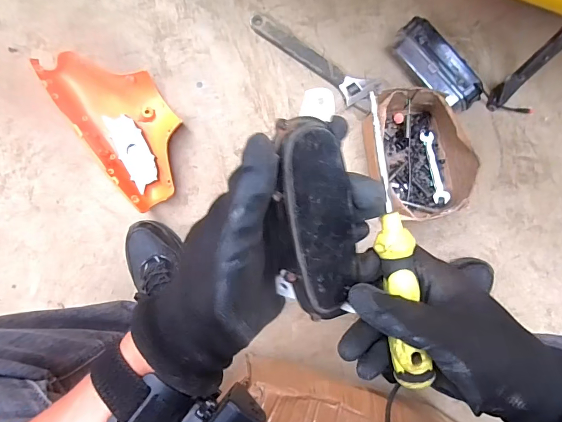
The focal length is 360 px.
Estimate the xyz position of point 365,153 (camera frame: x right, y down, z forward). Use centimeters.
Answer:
(15.8, -10.8, 68.0)

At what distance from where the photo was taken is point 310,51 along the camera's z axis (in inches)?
26.76

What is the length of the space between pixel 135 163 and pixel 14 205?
24.4cm

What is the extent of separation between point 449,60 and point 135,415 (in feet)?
2.26

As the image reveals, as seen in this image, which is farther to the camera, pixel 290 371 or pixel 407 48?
pixel 407 48

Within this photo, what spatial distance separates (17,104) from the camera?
670mm

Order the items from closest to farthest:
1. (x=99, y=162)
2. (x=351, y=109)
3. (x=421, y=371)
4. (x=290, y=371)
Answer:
(x=421, y=371)
(x=290, y=371)
(x=99, y=162)
(x=351, y=109)

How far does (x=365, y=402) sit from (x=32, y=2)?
2.924 ft

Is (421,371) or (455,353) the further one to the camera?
(421,371)

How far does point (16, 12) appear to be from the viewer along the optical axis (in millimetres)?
671

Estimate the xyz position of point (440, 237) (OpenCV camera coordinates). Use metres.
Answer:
(0.302, 0.050, 0.685)

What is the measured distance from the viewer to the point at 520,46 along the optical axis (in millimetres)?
699

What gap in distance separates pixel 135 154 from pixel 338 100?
0.39 meters

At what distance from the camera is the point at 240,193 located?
18.6cm

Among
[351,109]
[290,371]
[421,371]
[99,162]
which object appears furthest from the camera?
[351,109]

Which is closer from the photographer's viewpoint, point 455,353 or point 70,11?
point 455,353

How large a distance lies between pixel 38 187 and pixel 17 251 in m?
0.12

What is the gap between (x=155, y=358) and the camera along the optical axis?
0.634 ft

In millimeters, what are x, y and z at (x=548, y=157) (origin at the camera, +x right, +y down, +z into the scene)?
(517, -103, 700)

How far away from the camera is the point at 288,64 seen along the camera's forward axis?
0.69 m

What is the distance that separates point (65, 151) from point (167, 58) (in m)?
0.26

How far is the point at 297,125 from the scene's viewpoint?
0.20 m

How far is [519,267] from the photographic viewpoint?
68.0 centimetres
